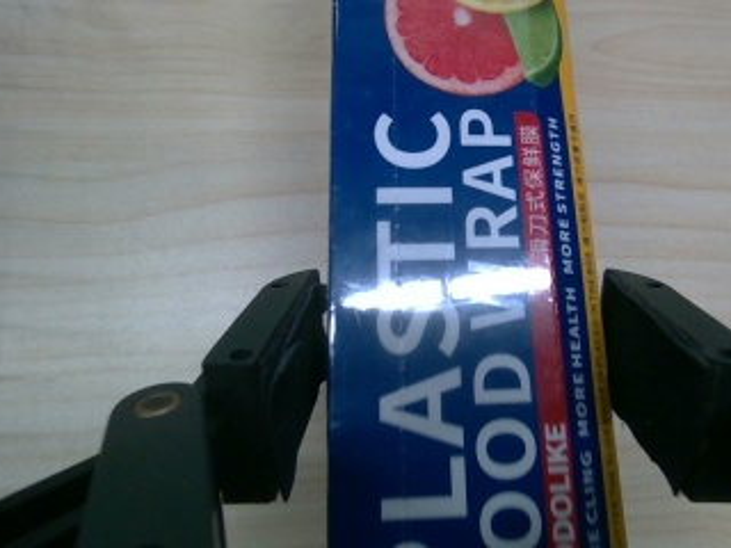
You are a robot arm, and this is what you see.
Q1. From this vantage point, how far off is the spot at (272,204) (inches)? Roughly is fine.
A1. The camera is 6 in from the spot at (272,204).

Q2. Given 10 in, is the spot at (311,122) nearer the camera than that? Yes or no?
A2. Yes

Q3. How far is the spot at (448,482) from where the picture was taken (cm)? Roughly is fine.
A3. I'd say 7 cm.

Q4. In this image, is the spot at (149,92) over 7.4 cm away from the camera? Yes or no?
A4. Yes

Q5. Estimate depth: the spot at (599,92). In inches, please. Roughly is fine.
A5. 6 in from the camera.

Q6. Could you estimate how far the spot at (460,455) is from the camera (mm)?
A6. About 73 mm.

